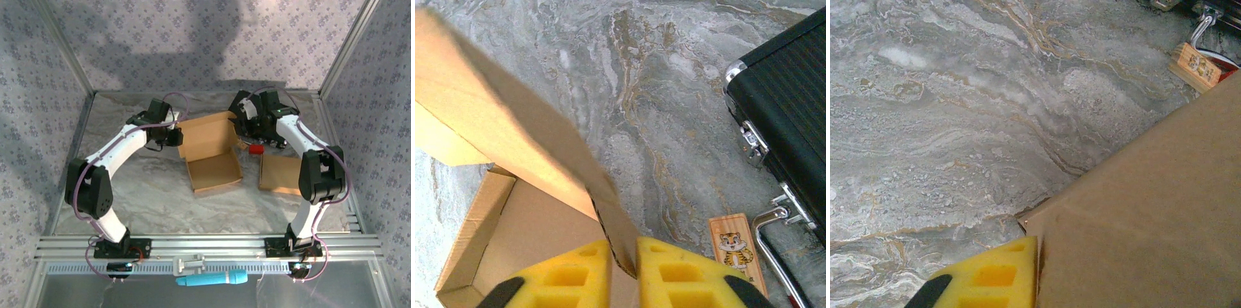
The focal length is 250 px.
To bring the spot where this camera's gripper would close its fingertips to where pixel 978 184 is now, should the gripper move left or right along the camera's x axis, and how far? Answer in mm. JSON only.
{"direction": "left", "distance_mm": 52}

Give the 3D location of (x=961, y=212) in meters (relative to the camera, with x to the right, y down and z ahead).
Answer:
(-0.064, 0.048, 0.208)

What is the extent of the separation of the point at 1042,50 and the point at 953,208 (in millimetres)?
160

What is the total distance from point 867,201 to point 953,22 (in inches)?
6.18

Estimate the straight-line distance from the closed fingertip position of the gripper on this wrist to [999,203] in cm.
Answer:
13.0

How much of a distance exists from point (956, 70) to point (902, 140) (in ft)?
0.232

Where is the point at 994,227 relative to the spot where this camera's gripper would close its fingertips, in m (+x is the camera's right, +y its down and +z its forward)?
(-0.040, 0.028, 0.124)

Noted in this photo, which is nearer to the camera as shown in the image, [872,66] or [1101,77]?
[872,66]

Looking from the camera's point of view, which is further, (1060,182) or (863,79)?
(1060,182)

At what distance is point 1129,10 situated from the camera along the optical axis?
261 mm

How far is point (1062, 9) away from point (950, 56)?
4.52 inches

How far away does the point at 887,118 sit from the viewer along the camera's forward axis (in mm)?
191

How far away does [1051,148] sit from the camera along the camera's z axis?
233mm

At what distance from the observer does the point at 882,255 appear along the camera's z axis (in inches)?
7.48

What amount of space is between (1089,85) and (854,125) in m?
0.201

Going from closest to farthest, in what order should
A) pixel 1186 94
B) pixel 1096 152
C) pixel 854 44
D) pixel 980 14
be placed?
pixel 854 44 → pixel 980 14 → pixel 1096 152 → pixel 1186 94

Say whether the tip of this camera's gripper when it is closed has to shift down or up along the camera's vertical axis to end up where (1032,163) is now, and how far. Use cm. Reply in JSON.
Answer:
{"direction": "up", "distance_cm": 2.7}

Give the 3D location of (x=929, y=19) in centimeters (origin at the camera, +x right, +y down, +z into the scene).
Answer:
(-8.8, -10.9, 20.1)

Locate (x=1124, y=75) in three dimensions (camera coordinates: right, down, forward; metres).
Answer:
(0.089, -0.082, 0.259)

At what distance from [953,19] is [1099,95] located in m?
0.147

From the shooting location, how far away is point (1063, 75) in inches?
9.35

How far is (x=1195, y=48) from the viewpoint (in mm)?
272

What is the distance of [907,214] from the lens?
195 millimetres

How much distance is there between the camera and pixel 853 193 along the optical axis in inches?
7.25

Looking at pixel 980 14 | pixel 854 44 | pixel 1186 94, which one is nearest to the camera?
pixel 854 44

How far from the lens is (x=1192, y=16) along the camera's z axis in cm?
28.2
